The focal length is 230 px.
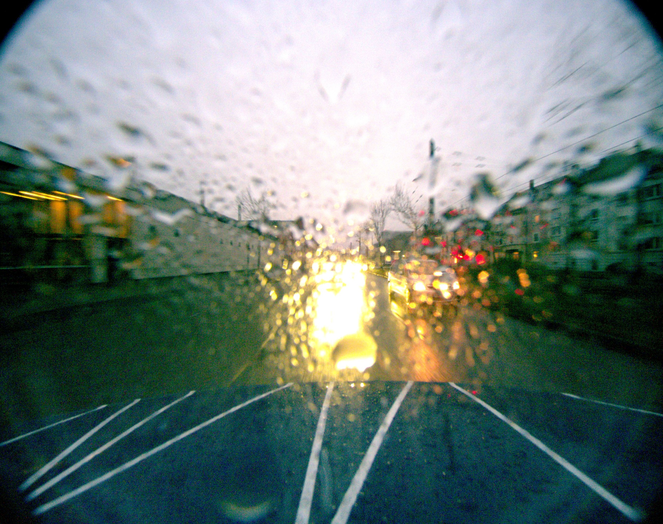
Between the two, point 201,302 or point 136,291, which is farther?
point 136,291

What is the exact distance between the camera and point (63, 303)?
813cm

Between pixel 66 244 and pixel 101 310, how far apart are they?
11.9 m

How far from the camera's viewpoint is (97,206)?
39.3ft

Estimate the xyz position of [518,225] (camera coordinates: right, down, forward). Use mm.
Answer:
(37427, -7822, 46871)

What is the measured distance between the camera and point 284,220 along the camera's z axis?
71.9m

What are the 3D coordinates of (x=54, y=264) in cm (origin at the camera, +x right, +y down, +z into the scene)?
(-1437, 0, 1201)

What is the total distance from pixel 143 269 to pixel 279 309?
40.5 ft

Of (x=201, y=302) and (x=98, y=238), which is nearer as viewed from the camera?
(x=201, y=302)

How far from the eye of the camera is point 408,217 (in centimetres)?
1691

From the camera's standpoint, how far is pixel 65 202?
14074 millimetres

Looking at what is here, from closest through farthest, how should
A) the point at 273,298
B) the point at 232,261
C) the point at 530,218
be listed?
the point at 273,298
the point at 232,261
the point at 530,218

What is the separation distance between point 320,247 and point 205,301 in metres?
64.4

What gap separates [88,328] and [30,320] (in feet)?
6.70

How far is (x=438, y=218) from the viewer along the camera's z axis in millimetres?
41922

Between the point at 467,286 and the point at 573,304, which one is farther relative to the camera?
the point at 467,286

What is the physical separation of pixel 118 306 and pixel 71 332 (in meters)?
3.00

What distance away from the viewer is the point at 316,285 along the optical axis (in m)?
16.8

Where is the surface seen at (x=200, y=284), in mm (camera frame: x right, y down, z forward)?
(-8485, 1245, 14952)

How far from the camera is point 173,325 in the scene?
5.86m

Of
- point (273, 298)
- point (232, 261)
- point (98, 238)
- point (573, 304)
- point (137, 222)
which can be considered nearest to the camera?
point (573, 304)

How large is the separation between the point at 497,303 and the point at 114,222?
20.2m

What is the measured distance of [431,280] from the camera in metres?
7.98
